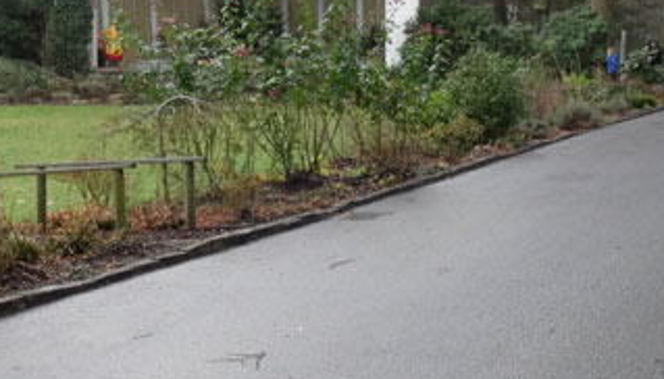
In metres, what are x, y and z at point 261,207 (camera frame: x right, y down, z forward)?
(-0.64, 0.15, 9.01)

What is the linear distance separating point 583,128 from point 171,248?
32.8 ft

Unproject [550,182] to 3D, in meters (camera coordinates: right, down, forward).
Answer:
(2.53, -0.07, 10.43)

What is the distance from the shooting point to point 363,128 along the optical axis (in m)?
10.7

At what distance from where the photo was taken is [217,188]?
29.0ft

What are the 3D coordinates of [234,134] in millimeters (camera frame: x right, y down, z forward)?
(-938, -562, 9408)

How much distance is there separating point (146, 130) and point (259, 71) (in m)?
1.25

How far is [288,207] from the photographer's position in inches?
357

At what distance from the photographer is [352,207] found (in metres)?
9.27

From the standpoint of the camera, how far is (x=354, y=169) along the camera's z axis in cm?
1055

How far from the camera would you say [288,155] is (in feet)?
32.1

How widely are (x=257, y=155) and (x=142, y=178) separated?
4.32 ft

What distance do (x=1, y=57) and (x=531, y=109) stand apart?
16055mm

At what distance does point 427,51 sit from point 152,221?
524 centimetres

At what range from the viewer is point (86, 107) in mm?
20634

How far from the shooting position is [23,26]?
26884 mm

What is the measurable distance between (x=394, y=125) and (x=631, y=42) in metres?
28.3

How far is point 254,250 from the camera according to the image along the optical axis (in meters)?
7.69
